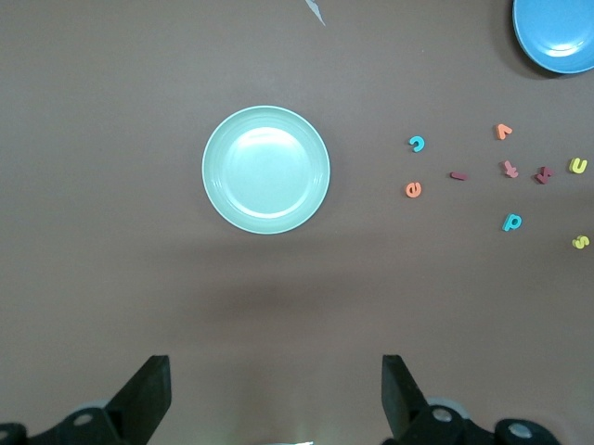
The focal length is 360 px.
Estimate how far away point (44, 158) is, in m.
0.555
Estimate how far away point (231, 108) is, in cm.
56.1
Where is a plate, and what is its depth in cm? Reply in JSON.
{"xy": [264, 161], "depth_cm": 57.5}
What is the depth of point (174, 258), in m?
0.598
